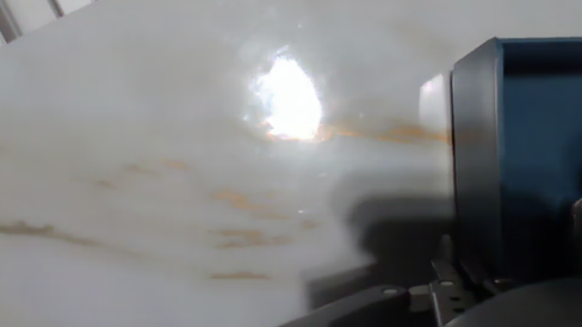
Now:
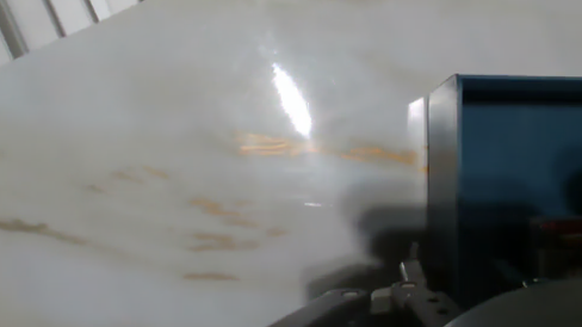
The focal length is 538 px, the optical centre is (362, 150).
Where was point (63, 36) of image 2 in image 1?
[61, 15]
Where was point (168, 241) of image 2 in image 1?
[184, 239]
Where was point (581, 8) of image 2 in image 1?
out of view
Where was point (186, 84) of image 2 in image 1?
[198, 65]
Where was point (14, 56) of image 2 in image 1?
[9, 40]
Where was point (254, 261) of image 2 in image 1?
[279, 259]
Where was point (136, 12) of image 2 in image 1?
out of view
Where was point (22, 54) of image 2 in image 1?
[16, 37]
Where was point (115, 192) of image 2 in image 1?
[124, 187]
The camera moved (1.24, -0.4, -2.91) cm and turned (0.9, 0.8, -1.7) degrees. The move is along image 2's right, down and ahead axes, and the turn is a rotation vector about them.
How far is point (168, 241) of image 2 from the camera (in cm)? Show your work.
In image 1: (184, 239)
Lens distortion: small
Corrected for the turn = (184, 239) rotated by (-0.9, -0.8, 1.7) degrees = (172, 243)
Shift in x = 172 - 168 = 4 px, too small to triangulate
Depth by eye: about 29.2 cm
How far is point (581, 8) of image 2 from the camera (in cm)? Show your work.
In image 1: out of view, so can't triangulate
Depth by eye: about 31.3 cm
